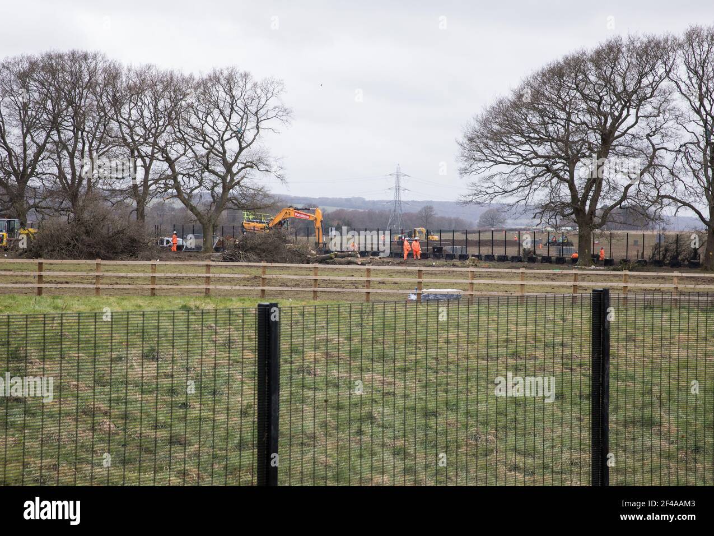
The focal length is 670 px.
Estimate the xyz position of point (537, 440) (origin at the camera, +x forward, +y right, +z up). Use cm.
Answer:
(832, 225, -215)

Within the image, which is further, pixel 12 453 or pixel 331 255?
pixel 331 255

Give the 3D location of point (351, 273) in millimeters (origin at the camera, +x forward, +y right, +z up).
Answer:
(28923, -217, -255)

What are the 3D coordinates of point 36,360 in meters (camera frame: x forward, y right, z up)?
(8.01, -3.83, -1.11)

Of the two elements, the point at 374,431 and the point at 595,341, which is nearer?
the point at 595,341

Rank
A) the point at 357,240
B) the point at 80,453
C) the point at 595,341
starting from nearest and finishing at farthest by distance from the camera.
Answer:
the point at 595,341 < the point at 80,453 < the point at 357,240

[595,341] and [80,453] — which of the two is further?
[80,453]

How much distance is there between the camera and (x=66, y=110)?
152 feet

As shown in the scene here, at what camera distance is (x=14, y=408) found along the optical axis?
7777 millimetres

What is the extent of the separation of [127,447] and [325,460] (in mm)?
2075

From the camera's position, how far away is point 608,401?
5.62m

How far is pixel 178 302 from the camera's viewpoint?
17.3 meters

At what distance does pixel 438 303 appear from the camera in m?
6.85

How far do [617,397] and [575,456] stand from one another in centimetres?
95

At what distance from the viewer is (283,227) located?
120 ft

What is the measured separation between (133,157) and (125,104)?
190 inches

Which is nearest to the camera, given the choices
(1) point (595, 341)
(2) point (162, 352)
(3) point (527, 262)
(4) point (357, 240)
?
(1) point (595, 341)

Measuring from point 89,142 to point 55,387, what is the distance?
43634 millimetres

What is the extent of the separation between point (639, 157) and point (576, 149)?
3187 millimetres

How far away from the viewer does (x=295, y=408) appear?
8167 mm

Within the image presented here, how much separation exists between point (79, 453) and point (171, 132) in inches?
1639

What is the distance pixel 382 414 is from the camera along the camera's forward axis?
22.9 ft

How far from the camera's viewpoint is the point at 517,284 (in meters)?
18.2
